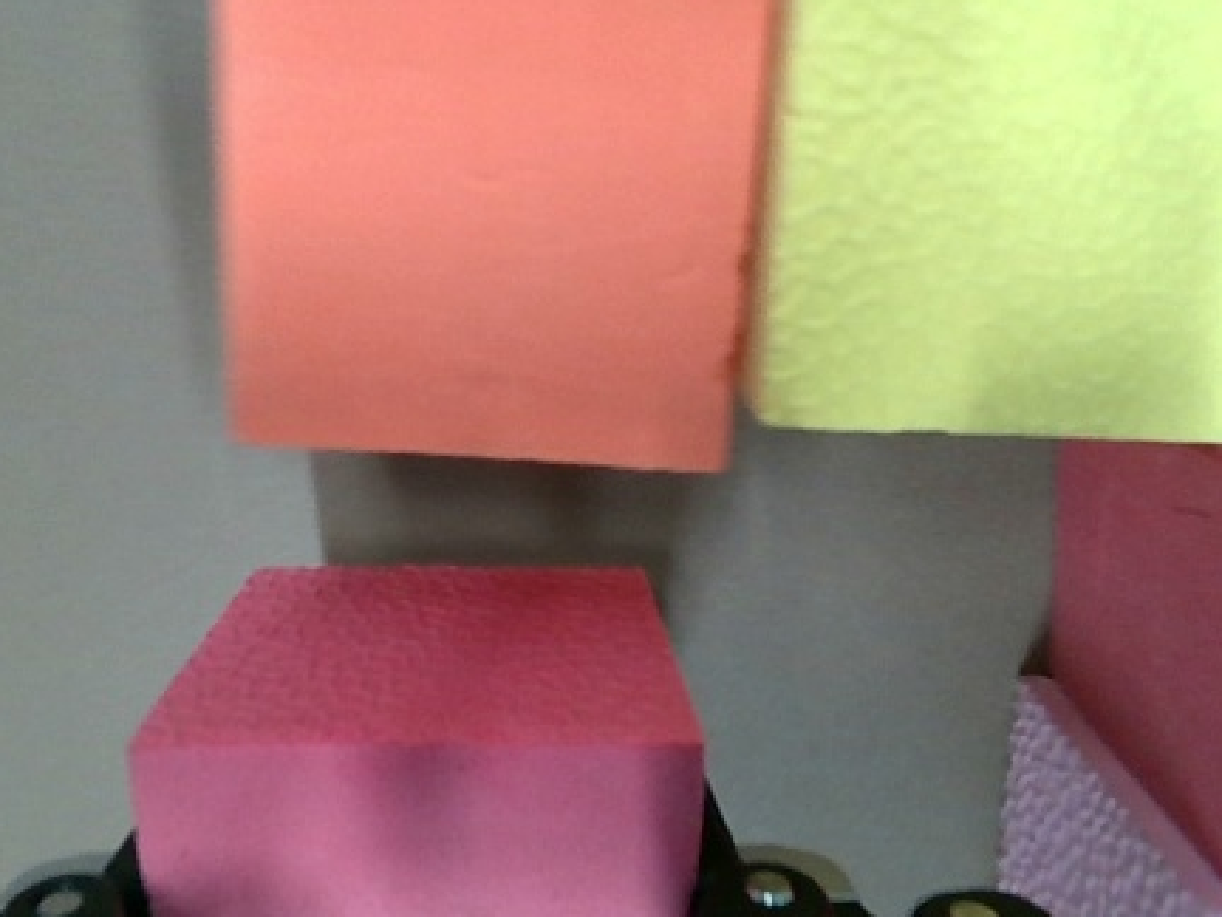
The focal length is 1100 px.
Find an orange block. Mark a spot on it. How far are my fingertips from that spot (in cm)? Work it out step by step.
Where the fingertips would meet: at (443, 776), depth ≈ 16.4 cm
Orange block: at (487, 111), depth ≈ 11.4 cm
Ahead = object depth − fingertip depth = 11.4 − 16.4 = -5.0 cm
Right of the fingertips ≈ 0.8 cm
Down from the fingertips ≈ -8.7 cm
Distance = √(ahead² + right² + down²) = √((-5.0)² + 0.8² + (-8.7)²) = 10.1 cm
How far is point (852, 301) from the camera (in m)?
0.11
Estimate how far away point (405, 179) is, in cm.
11.6
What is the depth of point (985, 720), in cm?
20.5
